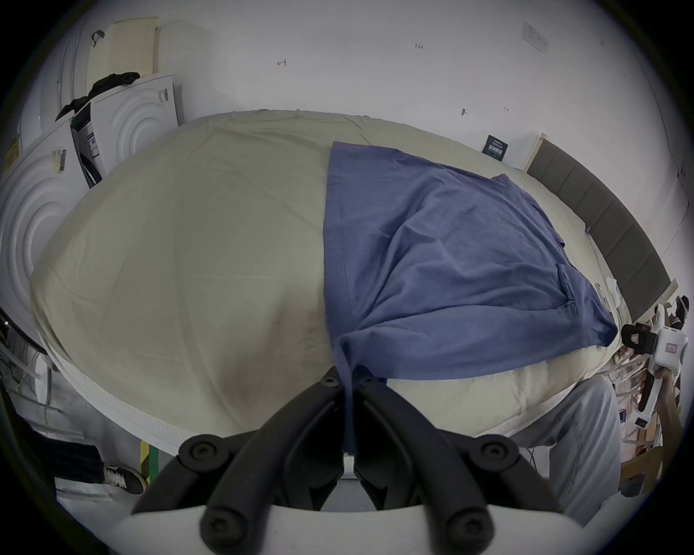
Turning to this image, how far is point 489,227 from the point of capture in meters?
0.278

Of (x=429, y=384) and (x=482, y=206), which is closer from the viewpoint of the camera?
(x=429, y=384)

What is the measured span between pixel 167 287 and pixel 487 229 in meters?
0.428

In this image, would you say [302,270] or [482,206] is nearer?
[302,270]

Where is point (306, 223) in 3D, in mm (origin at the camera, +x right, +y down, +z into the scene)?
(-47, -64, 231)

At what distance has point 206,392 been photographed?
115 millimetres

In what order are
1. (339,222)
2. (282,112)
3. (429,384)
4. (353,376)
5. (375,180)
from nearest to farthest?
1. (353,376)
2. (429,384)
3. (339,222)
4. (375,180)
5. (282,112)

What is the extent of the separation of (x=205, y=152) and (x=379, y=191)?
1.359ft

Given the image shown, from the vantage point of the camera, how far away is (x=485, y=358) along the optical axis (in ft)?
0.522

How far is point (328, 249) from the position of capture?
0.212 m

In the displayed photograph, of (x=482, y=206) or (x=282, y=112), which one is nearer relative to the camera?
(x=482, y=206)

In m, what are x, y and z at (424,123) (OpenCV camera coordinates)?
(0.416, -0.840, 0.857)

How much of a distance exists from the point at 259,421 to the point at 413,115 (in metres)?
1.270

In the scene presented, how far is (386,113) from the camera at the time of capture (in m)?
0.831

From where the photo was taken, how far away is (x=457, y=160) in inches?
20.82

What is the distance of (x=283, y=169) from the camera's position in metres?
0.306

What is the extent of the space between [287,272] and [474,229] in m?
0.267

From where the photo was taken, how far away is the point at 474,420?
130mm

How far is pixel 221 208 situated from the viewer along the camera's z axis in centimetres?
23.0

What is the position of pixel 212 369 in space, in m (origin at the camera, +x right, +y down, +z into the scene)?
(-0.103, 0.070, 0.126)

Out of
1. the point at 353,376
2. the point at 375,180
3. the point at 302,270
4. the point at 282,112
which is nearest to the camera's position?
the point at 353,376

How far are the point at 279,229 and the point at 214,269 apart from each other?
0.273 ft

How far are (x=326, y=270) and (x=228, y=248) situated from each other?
11.0 centimetres
